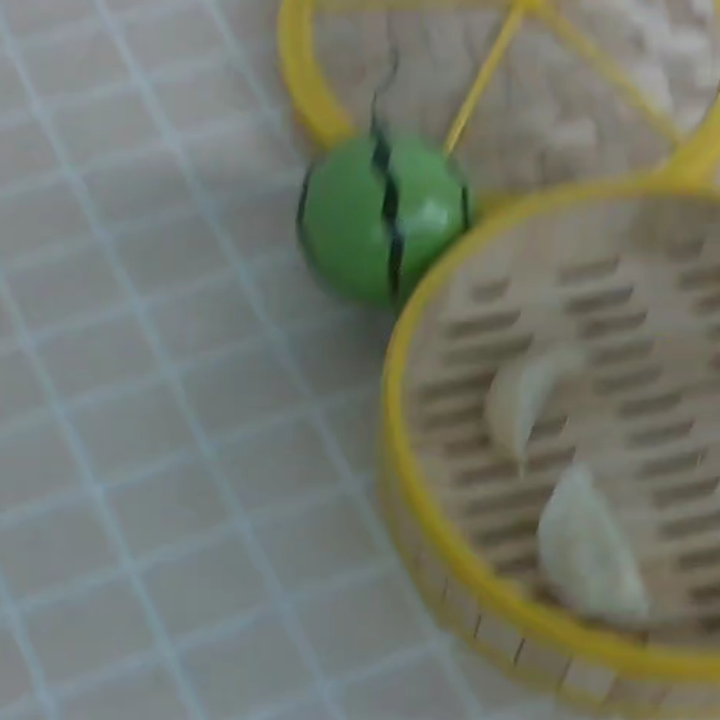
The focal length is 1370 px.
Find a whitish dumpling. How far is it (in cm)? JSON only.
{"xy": [594, 577], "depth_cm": 49.4}
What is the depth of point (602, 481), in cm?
53.2
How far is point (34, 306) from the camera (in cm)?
59.3
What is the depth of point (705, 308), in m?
0.569
